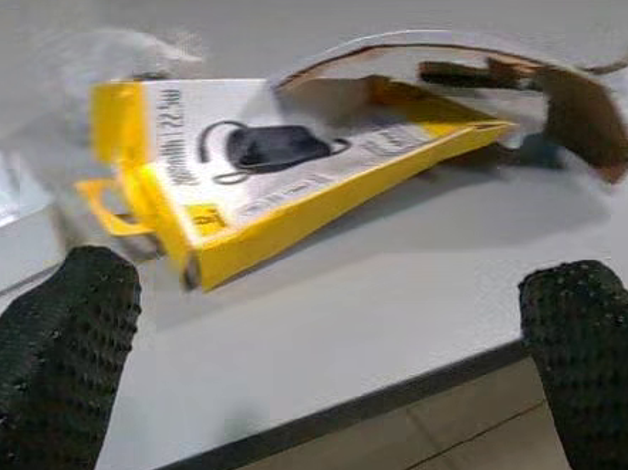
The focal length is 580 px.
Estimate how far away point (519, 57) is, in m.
0.27
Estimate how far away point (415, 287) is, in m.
0.26
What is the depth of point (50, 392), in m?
0.07
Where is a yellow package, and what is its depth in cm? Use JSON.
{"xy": [264, 166], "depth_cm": 29.0}
